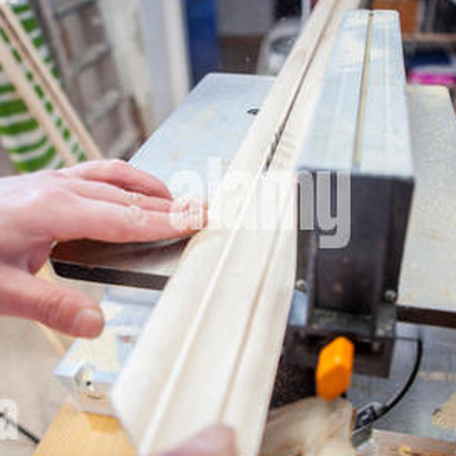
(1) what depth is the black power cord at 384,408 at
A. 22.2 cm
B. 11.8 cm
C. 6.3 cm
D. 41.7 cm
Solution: D.
